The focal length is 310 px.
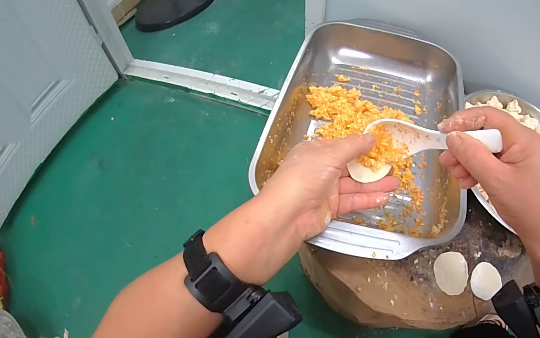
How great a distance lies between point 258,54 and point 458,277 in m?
1.023

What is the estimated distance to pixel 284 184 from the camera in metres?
0.231

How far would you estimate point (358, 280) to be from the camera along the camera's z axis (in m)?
0.325

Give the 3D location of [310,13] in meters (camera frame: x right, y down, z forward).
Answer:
(0.061, -0.302, 0.542)

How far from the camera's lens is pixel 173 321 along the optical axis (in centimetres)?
20.5

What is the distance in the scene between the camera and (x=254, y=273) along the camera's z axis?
22.7 cm

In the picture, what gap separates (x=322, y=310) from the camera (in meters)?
0.666

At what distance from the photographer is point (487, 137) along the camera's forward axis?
0.187 meters

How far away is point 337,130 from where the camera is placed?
1.308 ft

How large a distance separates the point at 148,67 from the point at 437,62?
3.392ft

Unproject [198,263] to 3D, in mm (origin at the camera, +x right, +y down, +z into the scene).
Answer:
(-55, 67, 219)

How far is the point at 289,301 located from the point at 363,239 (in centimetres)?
10.0

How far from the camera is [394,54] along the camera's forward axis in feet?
1.548

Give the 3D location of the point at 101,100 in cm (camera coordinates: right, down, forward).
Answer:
(-71.3, -30.1, 112.7)

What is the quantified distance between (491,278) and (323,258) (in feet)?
0.730

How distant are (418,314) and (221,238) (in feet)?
0.802

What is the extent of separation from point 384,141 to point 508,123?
12.6 centimetres

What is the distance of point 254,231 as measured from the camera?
22.1 centimetres
